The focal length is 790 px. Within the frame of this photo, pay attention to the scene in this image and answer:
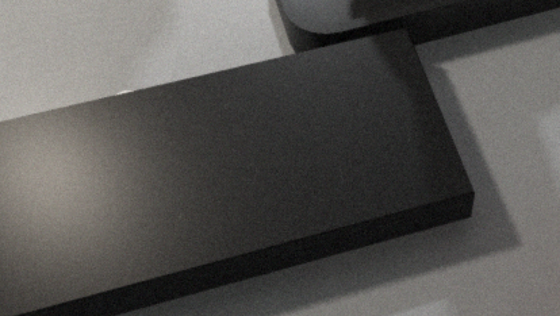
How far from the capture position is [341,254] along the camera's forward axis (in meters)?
0.390

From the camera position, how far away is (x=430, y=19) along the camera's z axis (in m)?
0.437

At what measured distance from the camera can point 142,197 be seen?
0.390 metres

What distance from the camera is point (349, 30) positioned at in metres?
0.429

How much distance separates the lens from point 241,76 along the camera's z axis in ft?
1.387
